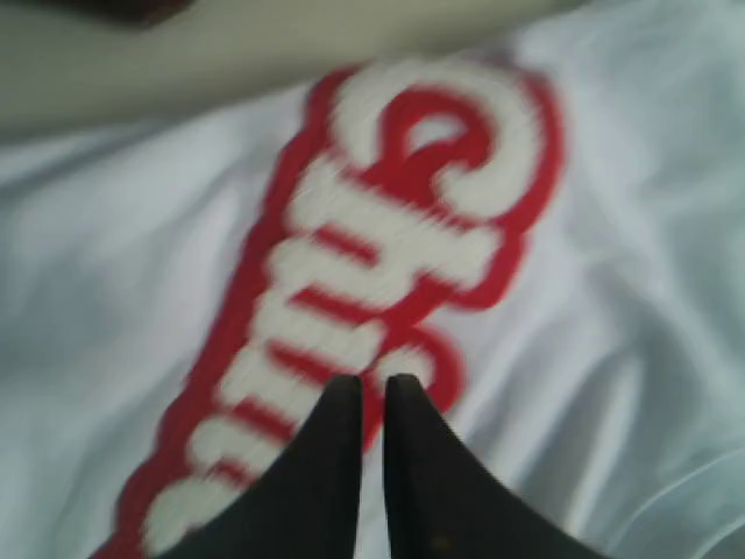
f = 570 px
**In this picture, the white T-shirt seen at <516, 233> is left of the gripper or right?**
Pretty sure it's right.

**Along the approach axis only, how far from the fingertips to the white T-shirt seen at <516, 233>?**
About 0.092 meters along the axis.

